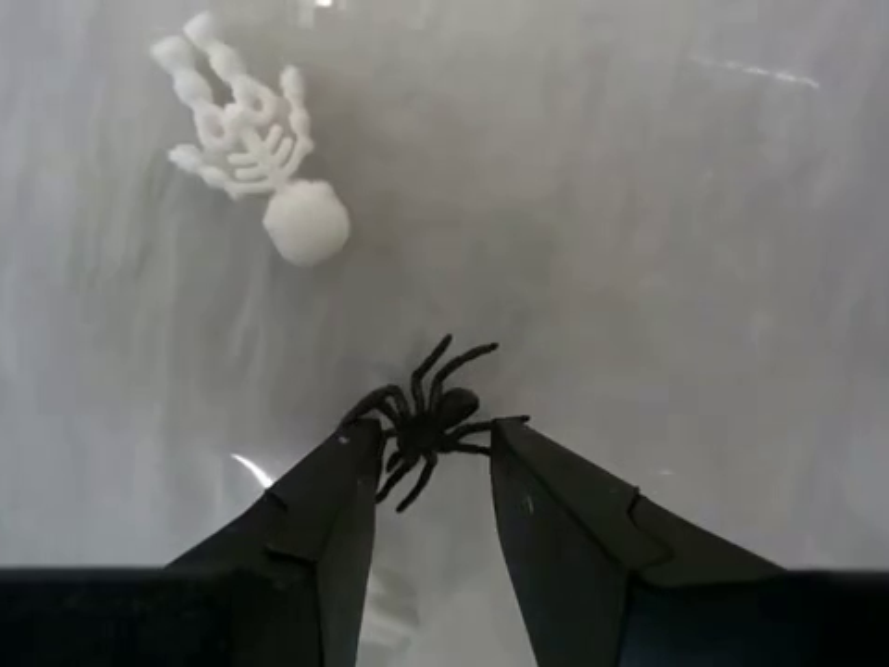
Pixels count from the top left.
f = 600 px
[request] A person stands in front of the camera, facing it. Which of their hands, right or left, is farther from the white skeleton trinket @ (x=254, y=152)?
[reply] left
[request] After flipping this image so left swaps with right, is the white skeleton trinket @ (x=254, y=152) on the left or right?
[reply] right
